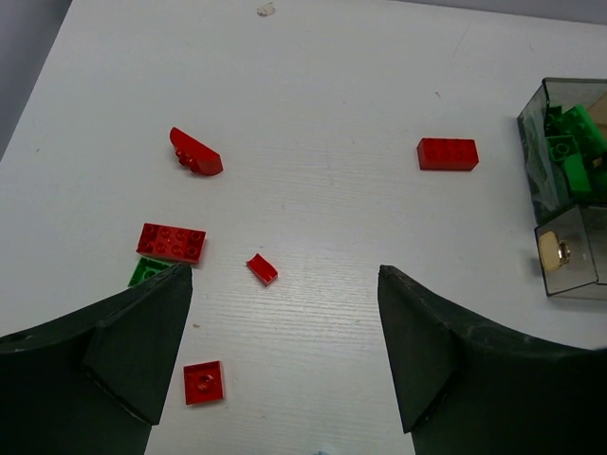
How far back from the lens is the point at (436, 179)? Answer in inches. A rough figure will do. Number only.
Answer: 17
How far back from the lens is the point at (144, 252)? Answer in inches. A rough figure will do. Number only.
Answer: 14
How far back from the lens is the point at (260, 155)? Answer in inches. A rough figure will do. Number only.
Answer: 17
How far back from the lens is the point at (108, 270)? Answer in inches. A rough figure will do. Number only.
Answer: 15
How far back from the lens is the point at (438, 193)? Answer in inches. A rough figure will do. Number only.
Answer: 17
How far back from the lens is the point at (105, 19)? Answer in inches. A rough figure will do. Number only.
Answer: 20
